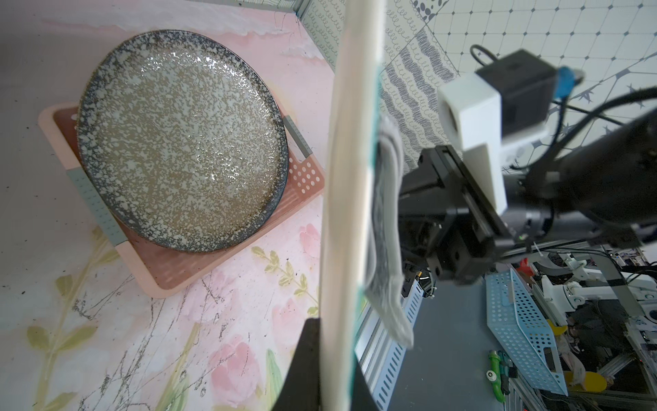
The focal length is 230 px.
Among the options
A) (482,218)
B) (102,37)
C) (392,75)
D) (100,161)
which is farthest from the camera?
(392,75)

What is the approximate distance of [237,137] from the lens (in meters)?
0.36

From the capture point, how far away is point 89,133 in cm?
23.0

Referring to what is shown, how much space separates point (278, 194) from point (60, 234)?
26.8 cm

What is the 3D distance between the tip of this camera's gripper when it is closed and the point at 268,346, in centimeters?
29.2

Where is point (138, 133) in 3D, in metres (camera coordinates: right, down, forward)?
(-0.216, -0.073, 0.269)

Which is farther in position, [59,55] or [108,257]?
[59,55]

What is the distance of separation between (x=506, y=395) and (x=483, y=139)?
783mm

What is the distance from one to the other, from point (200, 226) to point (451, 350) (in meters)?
0.62

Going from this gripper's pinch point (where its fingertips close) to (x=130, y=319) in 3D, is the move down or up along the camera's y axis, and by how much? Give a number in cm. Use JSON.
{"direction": "down", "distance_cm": 7.6}

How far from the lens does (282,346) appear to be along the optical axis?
34.5cm

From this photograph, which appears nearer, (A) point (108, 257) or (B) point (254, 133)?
(A) point (108, 257)

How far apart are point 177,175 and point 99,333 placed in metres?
0.18

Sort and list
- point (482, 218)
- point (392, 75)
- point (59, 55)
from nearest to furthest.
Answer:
point (482, 218) → point (59, 55) → point (392, 75)

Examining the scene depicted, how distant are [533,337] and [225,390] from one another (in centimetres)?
101.2

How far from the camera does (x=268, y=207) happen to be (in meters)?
0.40

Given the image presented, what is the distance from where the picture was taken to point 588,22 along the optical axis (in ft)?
1.55

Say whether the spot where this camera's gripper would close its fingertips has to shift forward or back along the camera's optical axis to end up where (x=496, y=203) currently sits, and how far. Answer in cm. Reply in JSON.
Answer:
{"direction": "forward", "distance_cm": 6.5}

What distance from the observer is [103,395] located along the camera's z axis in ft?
0.76

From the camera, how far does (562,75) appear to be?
11.7 centimetres

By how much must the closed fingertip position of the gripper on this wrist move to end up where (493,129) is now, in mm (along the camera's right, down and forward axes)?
(93, -86, 31)

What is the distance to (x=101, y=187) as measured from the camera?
9.32 inches

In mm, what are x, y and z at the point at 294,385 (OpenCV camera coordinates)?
(-8, 46, 61)

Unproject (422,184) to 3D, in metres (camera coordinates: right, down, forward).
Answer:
(0.081, -0.012, 0.191)

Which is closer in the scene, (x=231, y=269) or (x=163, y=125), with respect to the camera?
(x=163, y=125)

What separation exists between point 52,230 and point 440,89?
391mm

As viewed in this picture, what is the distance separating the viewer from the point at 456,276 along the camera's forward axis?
0.625 ft
